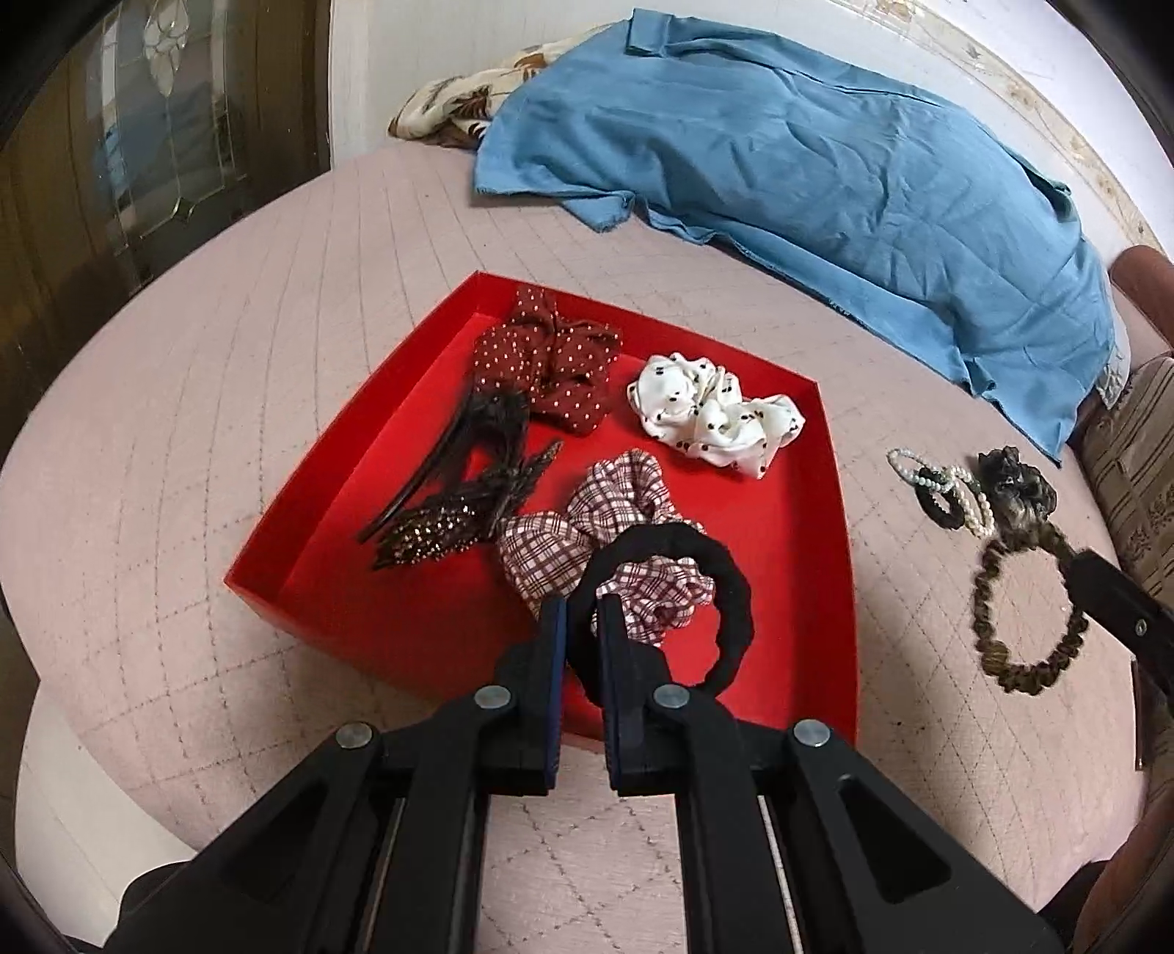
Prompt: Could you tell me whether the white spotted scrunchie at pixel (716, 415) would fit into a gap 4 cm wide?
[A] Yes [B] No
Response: B

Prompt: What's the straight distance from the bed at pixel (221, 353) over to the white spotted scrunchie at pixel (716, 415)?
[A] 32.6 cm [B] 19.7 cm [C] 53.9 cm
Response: A

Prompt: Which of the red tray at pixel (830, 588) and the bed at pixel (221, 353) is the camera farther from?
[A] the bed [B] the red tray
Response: A

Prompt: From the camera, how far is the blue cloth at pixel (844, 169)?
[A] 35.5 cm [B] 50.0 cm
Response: A

